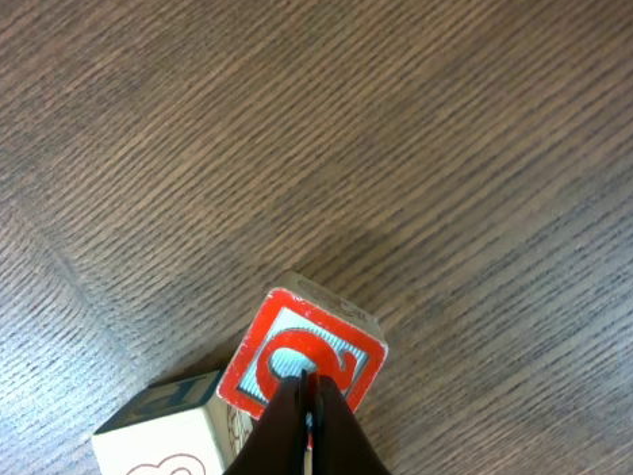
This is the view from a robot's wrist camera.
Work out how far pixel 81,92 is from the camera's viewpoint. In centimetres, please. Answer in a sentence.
Pixel 81,92 has a depth from the camera of 12.7 centimetres.

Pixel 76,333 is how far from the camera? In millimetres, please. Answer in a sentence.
Measured from the camera, pixel 76,333 is 130 millimetres away.

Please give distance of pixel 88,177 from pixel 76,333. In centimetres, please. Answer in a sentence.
In the real scene, pixel 88,177 and pixel 76,333 are separated by 4.7 centimetres, point to point.

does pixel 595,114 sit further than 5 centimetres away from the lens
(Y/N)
Y

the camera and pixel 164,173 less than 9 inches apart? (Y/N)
Y

